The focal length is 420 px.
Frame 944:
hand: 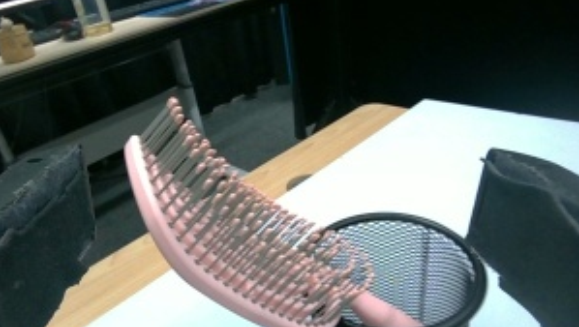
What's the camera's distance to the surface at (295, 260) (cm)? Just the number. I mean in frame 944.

17.4

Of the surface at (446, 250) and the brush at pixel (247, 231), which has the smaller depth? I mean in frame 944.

brush at pixel (247, 231)

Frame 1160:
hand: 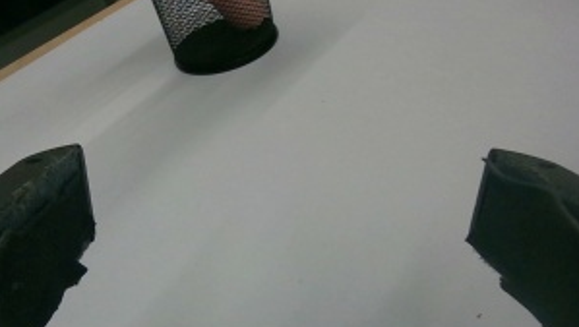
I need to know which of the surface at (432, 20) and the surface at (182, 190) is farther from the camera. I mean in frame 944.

surface at (432, 20)

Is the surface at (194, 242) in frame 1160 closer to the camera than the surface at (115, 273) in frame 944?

Yes

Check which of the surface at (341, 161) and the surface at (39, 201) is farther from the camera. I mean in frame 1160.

surface at (341, 161)

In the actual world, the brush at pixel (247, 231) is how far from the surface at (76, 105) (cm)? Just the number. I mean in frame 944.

170.7

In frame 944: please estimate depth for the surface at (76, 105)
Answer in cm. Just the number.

161.9

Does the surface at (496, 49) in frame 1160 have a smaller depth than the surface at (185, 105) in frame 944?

Yes

